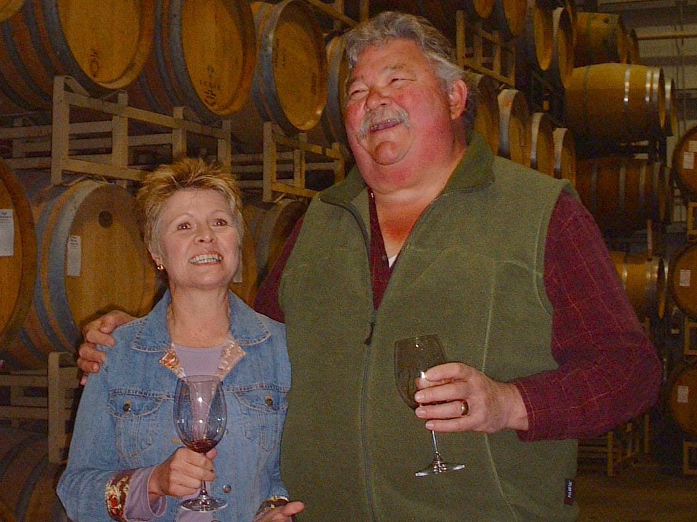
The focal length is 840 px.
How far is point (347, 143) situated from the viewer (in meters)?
5.12

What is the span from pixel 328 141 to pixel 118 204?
1857 millimetres

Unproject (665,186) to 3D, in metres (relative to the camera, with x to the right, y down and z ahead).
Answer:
(3.36, -0.79, 8.92)

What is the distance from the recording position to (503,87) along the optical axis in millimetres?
6855

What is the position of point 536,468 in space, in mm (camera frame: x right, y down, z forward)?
(439, 484, 1958)

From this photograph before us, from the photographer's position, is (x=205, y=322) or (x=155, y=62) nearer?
(x=205, y=322)

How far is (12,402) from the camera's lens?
150 inches

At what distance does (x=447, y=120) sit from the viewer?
7.08 feet

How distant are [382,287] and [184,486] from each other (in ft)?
2.18

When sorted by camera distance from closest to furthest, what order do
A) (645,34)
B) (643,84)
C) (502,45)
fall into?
(502,45) → (643,84) → (645,34)

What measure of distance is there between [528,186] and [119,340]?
42.9 inches

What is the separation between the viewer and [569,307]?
1.92m

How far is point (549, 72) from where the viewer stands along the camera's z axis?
25.8 ft

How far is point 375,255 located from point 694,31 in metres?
10.9

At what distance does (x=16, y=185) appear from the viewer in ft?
9.84

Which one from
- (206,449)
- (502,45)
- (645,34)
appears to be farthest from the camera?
(645,34)

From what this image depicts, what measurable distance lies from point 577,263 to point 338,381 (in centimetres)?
63

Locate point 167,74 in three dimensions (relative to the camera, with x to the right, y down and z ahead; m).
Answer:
(-0.80, -0.83, 3.70)

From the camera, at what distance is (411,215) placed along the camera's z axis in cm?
214

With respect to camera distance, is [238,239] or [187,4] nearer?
[238,239]

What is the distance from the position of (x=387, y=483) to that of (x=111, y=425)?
2.23ft

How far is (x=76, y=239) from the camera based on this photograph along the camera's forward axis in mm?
3307

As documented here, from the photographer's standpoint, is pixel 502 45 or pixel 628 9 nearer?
pixel 502 45
